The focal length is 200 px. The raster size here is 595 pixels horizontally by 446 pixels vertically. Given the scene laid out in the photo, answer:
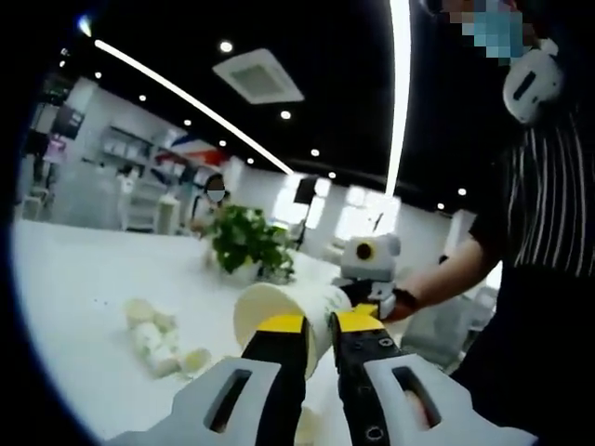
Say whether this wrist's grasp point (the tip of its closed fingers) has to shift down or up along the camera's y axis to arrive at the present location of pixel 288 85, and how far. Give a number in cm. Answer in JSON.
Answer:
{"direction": "up", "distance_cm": 164.3}

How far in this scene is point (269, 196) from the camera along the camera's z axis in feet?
19.378

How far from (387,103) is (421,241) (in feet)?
12.483

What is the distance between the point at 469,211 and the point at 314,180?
4.468 m

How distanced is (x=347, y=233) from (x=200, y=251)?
4.661 metres

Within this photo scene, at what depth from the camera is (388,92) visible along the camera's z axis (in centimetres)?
197.2

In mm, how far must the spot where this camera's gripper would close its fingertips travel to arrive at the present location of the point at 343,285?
140

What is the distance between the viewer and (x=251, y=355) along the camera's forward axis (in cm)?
6.6

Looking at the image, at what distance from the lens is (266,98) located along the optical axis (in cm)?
214.9

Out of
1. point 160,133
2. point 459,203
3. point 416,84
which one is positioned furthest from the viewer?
point 459,203

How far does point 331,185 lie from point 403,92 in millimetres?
4199

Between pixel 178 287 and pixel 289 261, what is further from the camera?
pixel 289 261

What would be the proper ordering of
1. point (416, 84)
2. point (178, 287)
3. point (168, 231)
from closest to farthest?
point (178, 287)
point (416, 84)
point (168, 231)

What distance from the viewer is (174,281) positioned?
53.4 cm

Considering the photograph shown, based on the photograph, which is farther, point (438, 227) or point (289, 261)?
point (438, 227)

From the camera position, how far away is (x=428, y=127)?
231.4cm

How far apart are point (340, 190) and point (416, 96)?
3.852 meters

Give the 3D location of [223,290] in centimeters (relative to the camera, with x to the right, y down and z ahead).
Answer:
(-33.6, 23.3, 64.0)

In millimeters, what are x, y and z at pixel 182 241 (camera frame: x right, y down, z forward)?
(-790, 86, 983)

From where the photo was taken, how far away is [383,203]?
17.111 feet

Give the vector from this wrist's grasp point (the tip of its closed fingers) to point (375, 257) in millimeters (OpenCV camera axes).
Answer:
(84, -8, 134)

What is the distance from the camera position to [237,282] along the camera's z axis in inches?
29.19

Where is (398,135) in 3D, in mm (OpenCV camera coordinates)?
(1127, -1244, 2320)

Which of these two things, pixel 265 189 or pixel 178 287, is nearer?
pixel 178 287

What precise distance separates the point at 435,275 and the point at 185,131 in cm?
579.5

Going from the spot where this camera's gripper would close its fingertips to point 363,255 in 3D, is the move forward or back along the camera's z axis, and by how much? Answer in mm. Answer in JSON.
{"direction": "forward", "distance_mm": 141}

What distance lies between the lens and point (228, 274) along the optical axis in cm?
72.9
